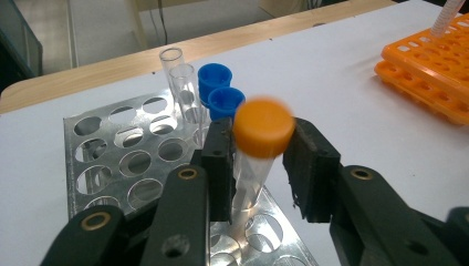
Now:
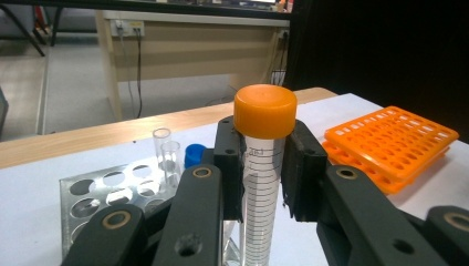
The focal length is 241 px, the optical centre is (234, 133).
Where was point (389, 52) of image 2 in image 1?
out of view
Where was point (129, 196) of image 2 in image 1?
[141, 136]
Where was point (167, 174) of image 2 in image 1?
[184, 108]
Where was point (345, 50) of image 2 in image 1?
out of view
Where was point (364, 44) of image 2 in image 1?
out of view
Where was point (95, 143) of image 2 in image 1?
[114, 77]
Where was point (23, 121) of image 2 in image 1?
[58, 61]
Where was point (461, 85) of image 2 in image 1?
out of view
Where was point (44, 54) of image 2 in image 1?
out of view
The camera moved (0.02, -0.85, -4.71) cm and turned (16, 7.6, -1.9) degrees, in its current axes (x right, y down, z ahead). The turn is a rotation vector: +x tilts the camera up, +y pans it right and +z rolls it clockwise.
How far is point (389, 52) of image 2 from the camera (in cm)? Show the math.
Match in image 1: out of view, so can't triangulate
Depth: about 112.7 cm
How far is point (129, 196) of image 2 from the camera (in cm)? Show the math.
Match in image 1: (141, 136)
Lens distortion: small
Without the rotation = (141, 136) rotated by (-16, -7.6, 1.9) degrees = (95, 204)
Parallax in x = 95 - 129 = -34 px
Pixels from centre = 95 - 234 = -139 px
Depth = (focal length * move right - pixels from centre * move ahead) / parallax = (241 * 0.02 - (-139) * (-4.71)) / (-34) = (4.82 - 654.69) / (-34) = -649.87 / (-34) = 19.1 cm
